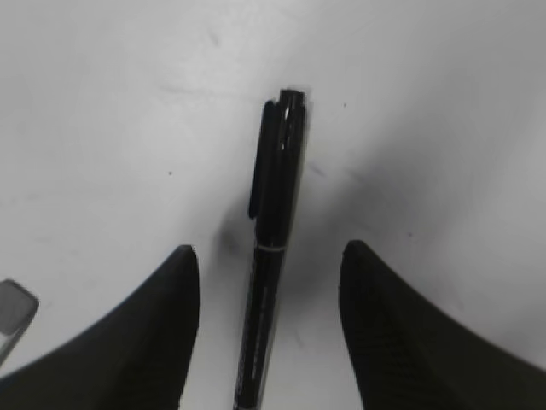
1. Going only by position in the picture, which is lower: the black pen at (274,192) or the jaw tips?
In the picture, the jaw tips appear lower than the black pen at (274,192).
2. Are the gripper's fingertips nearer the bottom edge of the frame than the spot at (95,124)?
Yes.
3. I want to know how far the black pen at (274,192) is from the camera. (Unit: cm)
The black pen at (274,192) sits about 12.0 centimetres away.
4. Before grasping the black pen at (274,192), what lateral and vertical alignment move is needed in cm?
That's 0.1 centimetres to the right and 2.3 centimetres up.
